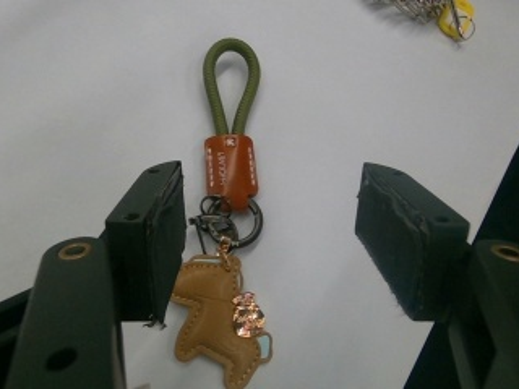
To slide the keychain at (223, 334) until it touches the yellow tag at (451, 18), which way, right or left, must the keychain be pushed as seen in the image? right
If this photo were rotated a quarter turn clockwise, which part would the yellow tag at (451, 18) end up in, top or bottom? bottom
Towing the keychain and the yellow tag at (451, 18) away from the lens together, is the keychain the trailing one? yes
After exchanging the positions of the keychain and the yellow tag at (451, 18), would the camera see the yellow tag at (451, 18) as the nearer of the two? yes
